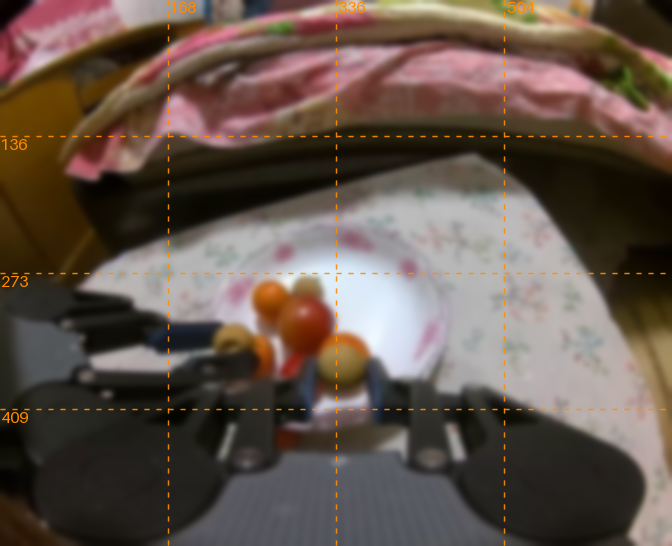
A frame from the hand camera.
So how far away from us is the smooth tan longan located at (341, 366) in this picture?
13.9 centimetres
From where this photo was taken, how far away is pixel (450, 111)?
29.1 centimetres
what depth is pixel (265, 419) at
7.2 centimetres
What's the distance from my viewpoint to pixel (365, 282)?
26.9 centimetres
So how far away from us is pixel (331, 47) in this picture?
28.7 centimetres
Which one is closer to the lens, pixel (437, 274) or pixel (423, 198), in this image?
Pixel (437, 274)
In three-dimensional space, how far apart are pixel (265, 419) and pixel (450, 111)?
35.0 centimetres
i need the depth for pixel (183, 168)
35.8 centimetres
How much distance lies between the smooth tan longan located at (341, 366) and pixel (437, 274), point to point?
12.6 centimetres
